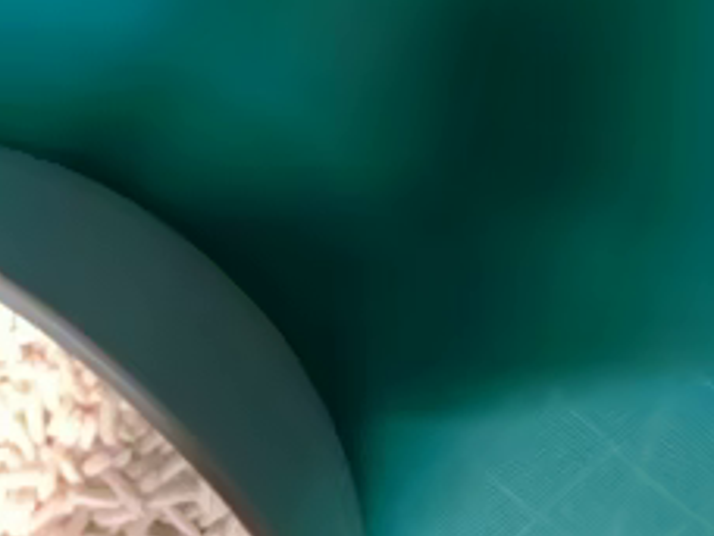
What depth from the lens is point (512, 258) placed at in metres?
0.11

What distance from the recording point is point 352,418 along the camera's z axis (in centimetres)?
12.0

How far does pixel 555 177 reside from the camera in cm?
10.6

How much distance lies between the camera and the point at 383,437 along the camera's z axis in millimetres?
120

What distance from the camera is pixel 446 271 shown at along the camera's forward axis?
4.40 inches

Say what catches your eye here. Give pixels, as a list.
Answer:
- rice bowl (267,424)

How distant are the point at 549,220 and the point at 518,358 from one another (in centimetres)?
1.6

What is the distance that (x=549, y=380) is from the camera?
0.374ft

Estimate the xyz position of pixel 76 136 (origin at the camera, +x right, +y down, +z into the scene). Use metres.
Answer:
(-0.031, -0.015, 0.115)

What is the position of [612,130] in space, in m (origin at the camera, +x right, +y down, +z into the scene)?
(0.026, -0.014, 0.104)

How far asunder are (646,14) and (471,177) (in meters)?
0.02

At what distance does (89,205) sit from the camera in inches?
4.26

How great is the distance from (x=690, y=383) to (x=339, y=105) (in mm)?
48

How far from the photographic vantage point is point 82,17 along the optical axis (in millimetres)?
110

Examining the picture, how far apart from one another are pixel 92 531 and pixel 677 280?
2.82 inches
